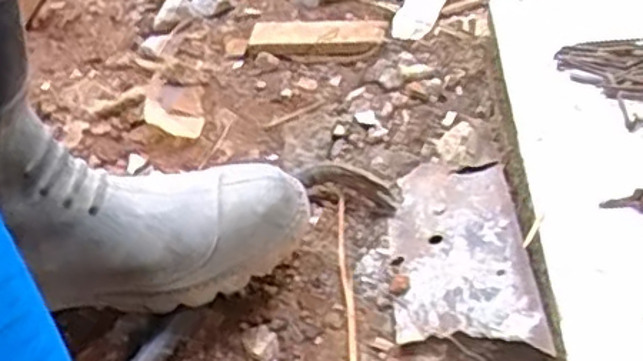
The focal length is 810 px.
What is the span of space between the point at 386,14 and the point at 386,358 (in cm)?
39.3

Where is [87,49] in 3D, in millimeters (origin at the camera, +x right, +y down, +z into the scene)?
(-222, -125, 772)

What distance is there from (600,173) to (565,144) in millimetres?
35

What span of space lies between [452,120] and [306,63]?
15.6 cm

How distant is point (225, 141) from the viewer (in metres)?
0.640

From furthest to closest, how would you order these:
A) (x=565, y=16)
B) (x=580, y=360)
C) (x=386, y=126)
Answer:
1. (x=386, y=126)
2. (x=565, y=16)
3. (x=580, y=360)

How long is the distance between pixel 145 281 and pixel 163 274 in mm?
13

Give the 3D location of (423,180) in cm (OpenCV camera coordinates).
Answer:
(7.0, 0.0, 55.0)

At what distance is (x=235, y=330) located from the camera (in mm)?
490

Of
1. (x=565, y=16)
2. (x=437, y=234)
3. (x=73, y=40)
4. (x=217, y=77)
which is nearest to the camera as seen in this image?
(x=437, y=234)

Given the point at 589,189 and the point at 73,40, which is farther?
the point at 73,40

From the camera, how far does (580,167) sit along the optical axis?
480mm

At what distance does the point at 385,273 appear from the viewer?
1.643 feet

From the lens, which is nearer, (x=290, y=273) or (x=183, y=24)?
(x=290, y=273)

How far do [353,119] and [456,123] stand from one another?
0.083 m

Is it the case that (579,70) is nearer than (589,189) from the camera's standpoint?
No

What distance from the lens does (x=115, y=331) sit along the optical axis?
489 mm

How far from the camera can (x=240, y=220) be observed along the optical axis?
0.455 m

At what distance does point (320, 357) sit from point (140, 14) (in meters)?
0.467

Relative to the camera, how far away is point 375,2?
0.775m

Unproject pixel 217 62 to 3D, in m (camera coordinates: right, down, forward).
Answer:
(-0.093, -0.107, 0.731)

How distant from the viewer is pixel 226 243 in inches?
17.74

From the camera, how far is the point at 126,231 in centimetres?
44.9
